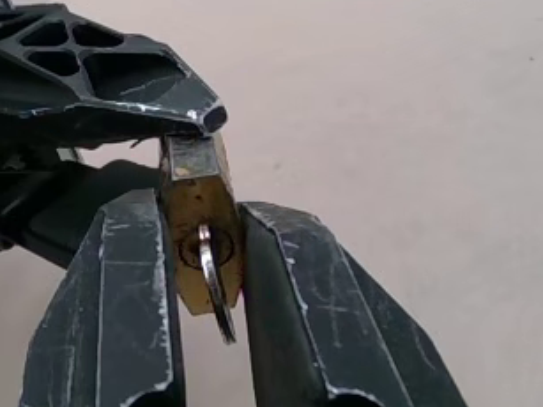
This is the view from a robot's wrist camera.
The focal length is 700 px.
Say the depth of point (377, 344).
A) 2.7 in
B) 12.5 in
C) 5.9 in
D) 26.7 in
A

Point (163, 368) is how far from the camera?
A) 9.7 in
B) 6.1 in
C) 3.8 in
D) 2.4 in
D

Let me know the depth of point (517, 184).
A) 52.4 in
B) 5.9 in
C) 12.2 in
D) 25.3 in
C

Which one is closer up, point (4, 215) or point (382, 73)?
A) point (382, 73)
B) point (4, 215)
B

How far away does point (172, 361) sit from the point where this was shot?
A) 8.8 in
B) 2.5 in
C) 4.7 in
B

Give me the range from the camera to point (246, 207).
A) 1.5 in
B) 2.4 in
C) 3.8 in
C

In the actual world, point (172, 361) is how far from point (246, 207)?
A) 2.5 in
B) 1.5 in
B

